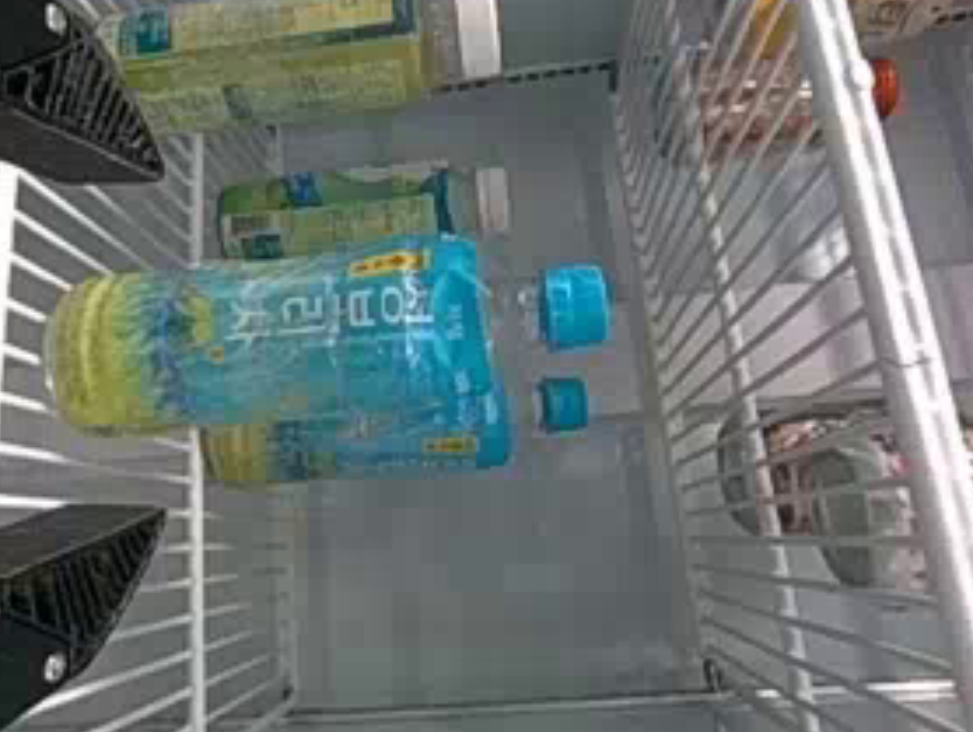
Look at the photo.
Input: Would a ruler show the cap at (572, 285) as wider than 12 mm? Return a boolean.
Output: true
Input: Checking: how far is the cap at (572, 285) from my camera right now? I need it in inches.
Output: 10.9 in
